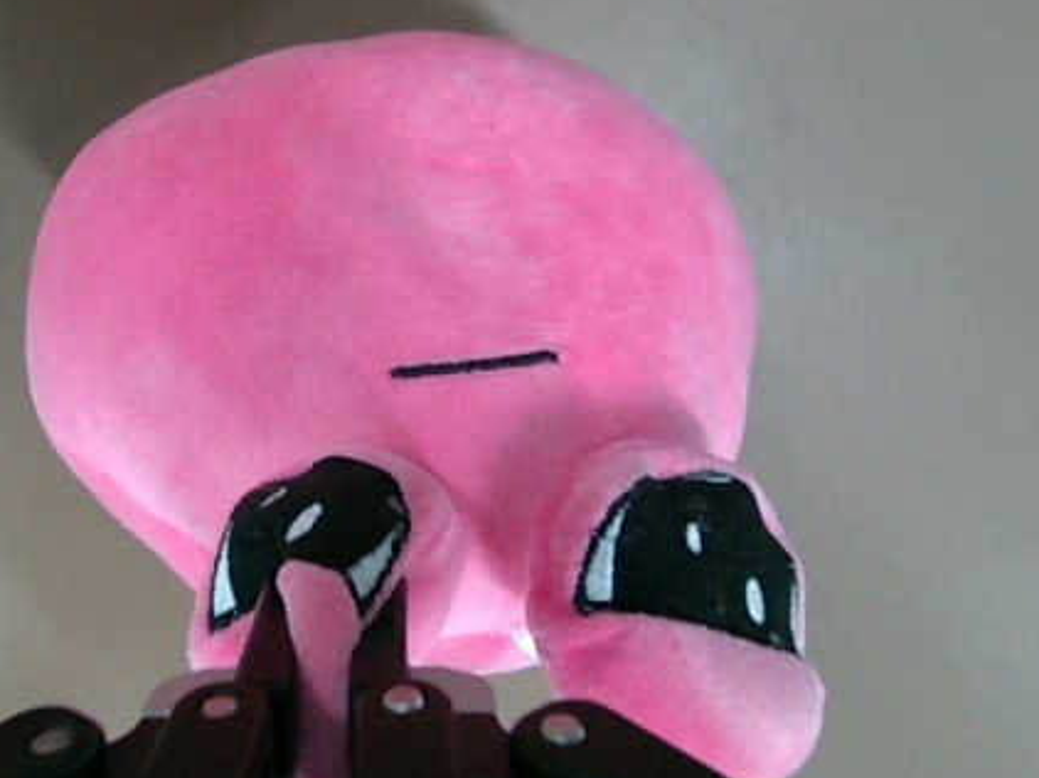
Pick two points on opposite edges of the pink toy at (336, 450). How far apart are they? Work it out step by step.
True size ~ 15.8 cm
Endpoints: (93, 493), (743, 380)
Size in pixels = sqrt((743 - 93)**2 + (493 - 380)**2) = 660 px
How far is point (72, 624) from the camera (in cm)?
48.8
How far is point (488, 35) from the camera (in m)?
0.392
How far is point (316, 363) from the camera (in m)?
0.204
